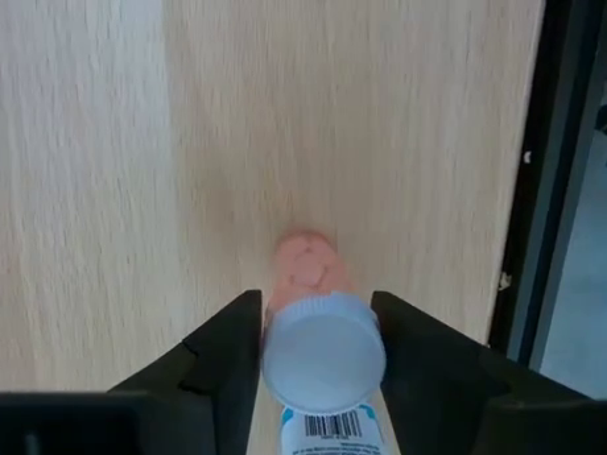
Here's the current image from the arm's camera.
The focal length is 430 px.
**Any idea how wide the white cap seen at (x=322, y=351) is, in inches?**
1.0 in

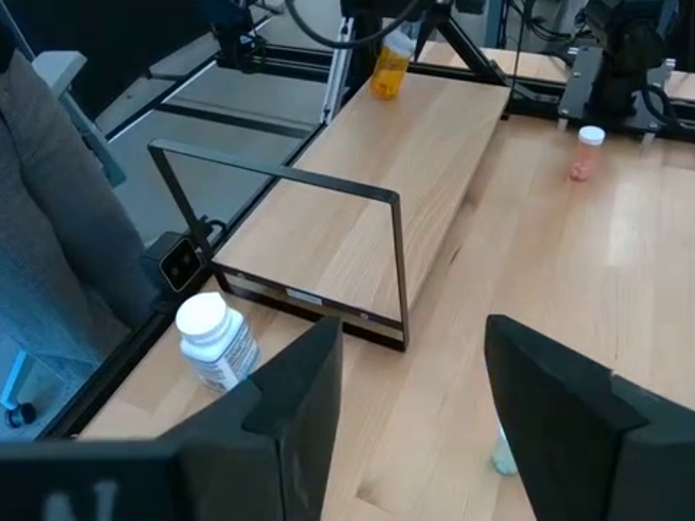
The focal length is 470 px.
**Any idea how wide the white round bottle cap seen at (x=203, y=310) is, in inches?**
1.5 in

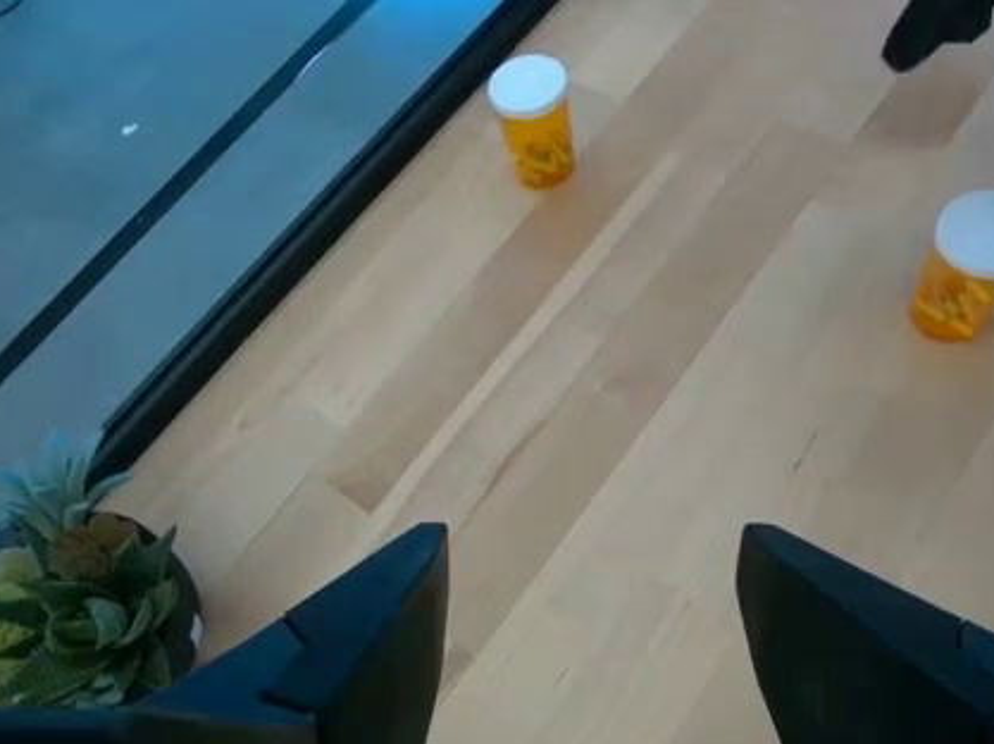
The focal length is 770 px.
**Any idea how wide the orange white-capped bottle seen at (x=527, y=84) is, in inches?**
1.5 in

